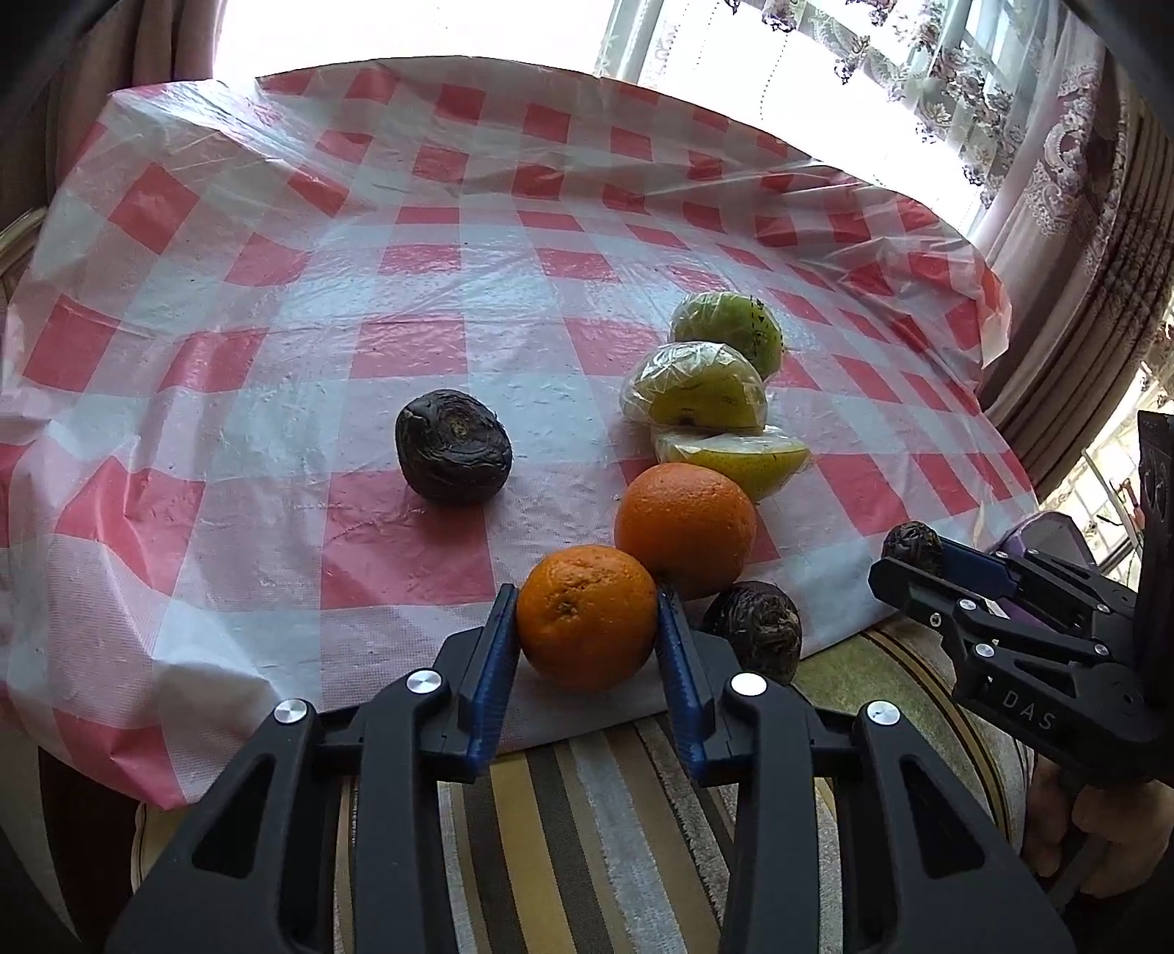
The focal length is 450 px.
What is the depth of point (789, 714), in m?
0.065
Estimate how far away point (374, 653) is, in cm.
11.5
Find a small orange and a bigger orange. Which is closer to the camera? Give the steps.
Small orange: at (585, 618), depth ≈ 9.9 cm
Bigger orange: at (687, 530), depth ≈ 12.3 cm
Depths: 9.9 < 12.3
Closer: small orange
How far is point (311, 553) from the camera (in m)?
0.129
